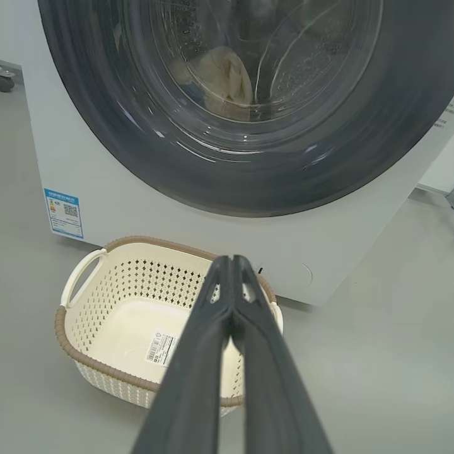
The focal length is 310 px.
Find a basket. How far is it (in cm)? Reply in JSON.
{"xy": [120, 322], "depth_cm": 54.1}
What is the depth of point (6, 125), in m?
0.91
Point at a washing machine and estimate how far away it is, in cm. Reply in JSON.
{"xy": [338, 90], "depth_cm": 38.9}
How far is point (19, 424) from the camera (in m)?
0.41
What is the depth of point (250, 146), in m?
0.46
